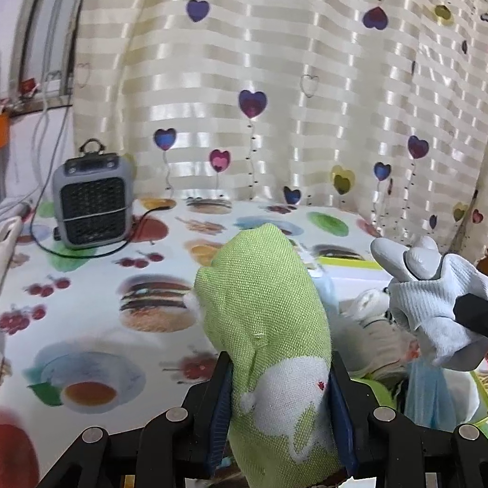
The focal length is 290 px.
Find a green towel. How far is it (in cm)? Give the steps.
Position in the image: (255, 293)
Opposite edges: (233, 374), (330, 352)
Size in pixels = √((330 - 233)² + (374 - 352)²) = 99 px
Actual size ≈ 3.7 cm
Distance from the camera = focal length × actual size / size in pixels = 290 × 3.7 / 99 = 10.8 cm
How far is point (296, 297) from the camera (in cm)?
10.9
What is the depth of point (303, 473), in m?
0.087
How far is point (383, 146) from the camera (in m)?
0.587
